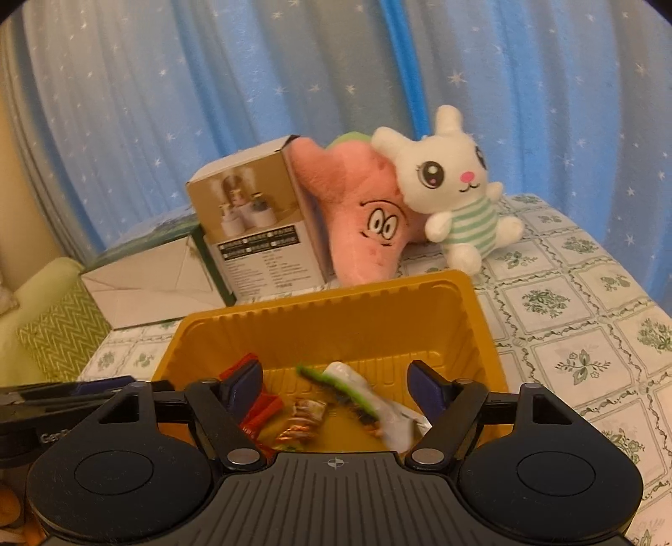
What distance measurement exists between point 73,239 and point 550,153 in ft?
5.401

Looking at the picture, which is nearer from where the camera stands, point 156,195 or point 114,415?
point 114,415

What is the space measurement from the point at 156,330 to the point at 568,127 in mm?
808

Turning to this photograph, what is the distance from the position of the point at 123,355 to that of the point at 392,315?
408 mm

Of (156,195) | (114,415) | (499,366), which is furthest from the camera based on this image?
(156,195)

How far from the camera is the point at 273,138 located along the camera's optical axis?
0.601 meters

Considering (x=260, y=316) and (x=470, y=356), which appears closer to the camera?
(x=470, y=356)

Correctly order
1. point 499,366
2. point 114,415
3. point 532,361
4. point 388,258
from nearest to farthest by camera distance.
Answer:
1. point 114,415
2. point 499,366
3. point 532,361
4. point 388,258

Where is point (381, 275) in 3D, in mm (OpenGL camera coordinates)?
(48, 15, -322)

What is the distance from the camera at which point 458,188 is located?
30.1 centimetres

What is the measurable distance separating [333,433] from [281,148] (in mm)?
292

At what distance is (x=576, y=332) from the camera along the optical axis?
228 millimetres

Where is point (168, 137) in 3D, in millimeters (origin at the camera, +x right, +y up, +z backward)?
(-410, 379, -631)

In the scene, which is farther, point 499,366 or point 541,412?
point 499,366

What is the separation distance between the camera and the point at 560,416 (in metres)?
0.064

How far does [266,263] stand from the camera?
0.399 metres

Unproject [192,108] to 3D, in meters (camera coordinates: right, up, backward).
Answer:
(-0.333, 0.428, -0.593)

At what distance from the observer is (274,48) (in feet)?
1.536

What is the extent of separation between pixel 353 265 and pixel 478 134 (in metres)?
0.339

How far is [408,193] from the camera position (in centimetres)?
32.3

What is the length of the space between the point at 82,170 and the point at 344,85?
3.353 feet

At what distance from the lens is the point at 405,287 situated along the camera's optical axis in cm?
24.3

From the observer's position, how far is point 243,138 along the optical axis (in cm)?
64.2
